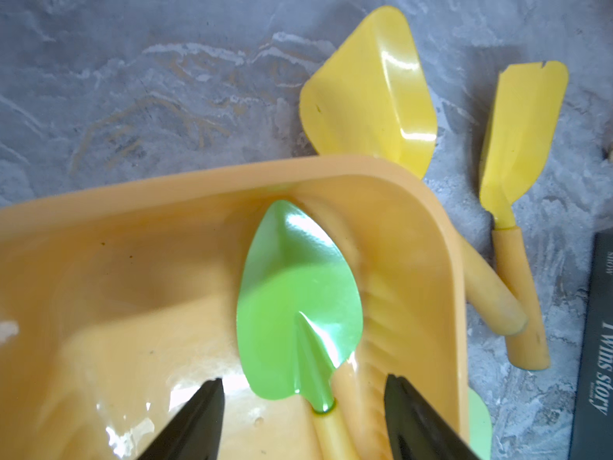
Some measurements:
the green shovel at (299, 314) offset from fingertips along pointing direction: 4cm.
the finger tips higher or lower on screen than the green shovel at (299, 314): Lower.
